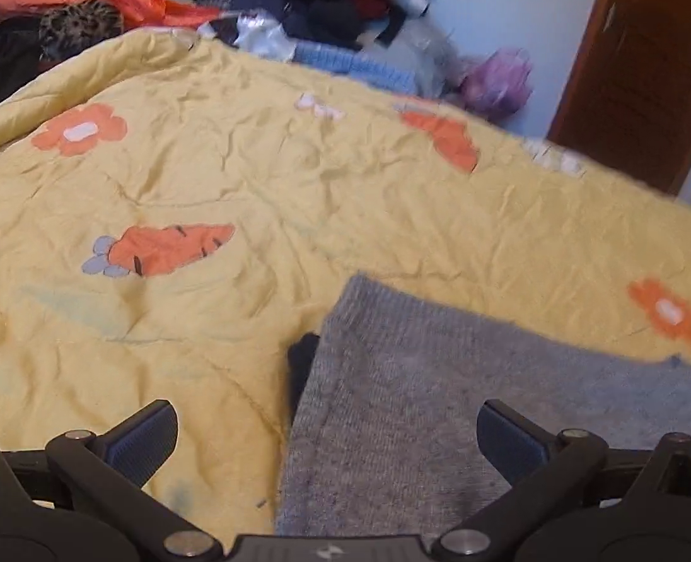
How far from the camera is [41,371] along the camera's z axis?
183 millimetres

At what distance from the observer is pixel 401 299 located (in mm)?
282

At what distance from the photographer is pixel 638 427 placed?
0.240 meters

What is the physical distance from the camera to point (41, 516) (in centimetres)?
5.5

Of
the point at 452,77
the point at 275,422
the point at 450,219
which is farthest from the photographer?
the point at 452,77

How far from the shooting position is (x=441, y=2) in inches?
77.38

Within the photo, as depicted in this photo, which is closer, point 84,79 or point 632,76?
point 84,79

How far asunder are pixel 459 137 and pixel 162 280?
0.436m

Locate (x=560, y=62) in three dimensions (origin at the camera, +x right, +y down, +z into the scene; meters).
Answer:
(1.090, -1.101, 2.012)

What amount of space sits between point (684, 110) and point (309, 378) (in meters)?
2.732

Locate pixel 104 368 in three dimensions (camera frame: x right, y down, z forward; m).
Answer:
(-0.112, 0.040, 0.196)

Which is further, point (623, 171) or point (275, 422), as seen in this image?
point (623, 171)

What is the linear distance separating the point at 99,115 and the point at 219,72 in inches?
7.63

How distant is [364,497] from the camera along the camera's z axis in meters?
0.169

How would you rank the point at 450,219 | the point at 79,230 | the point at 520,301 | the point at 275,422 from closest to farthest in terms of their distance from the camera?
the point at 275,422 → the point at 79,230 → the point at 520,301 → the point at 450,219

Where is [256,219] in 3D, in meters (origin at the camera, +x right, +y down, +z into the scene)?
(-0.061, -0.043, 0.321)

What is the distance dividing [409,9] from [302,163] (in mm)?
1619

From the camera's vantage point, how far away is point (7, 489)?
62mm

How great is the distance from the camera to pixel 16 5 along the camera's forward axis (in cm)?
56.9

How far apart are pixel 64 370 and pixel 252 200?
19.2 cm

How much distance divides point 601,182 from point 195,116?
53.3 centimetres

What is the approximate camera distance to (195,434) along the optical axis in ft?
0.603

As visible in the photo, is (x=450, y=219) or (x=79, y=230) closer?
(x=79, y=230)
